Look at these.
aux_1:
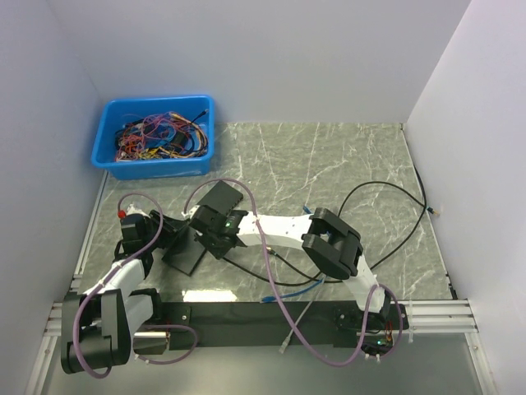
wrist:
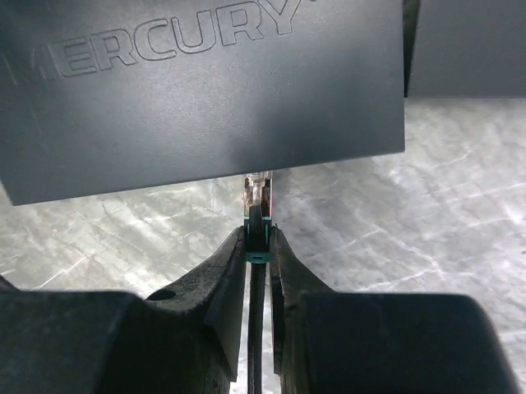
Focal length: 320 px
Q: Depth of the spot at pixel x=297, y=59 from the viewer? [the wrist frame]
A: approx. 10.3 cm
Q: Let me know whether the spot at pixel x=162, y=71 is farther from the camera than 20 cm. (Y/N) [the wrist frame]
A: N
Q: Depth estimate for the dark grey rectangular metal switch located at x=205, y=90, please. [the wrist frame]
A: approx. 10.9 cm
